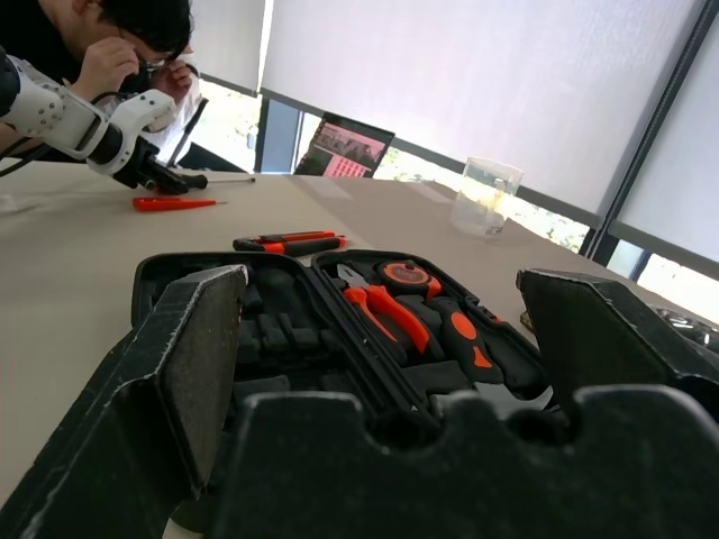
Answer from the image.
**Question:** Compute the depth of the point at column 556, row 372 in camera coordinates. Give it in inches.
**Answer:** 3.3

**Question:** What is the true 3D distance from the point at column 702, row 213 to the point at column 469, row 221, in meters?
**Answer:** 0.409

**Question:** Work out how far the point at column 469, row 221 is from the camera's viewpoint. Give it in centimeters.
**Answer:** 70.1

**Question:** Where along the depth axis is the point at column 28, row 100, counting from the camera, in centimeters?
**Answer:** 38.8

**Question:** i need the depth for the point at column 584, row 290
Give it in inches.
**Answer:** 3.0

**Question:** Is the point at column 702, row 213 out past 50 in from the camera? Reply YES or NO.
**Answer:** NO

